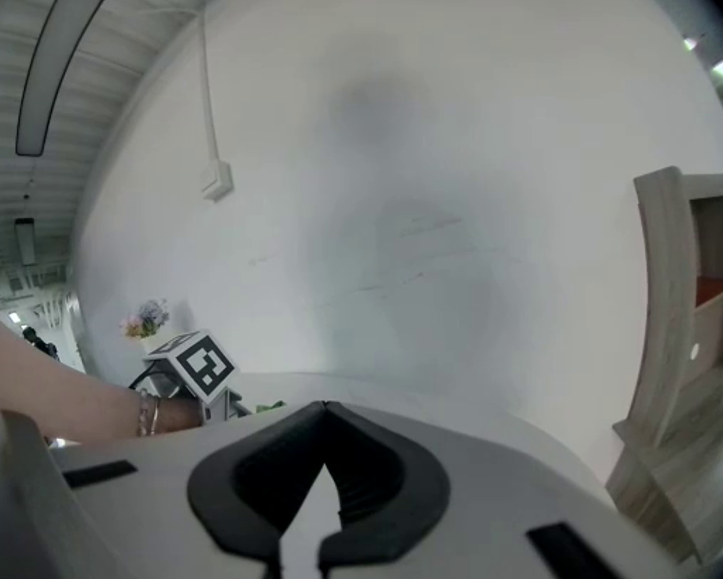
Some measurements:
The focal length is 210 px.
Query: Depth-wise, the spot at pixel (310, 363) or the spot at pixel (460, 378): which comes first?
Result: the spot at pixel (460, 378)
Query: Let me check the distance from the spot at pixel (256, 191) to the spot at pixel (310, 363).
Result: 0.466 m
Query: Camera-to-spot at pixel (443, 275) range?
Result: 0.416 m
